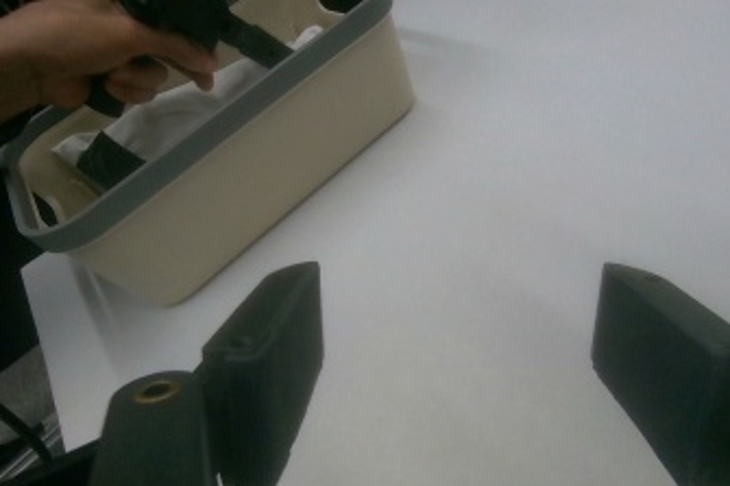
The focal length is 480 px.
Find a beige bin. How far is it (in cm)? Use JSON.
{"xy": [155, 234], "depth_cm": 27.0}
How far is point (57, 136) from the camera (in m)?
0.371
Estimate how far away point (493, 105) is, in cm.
33.3
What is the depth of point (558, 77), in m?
0.330
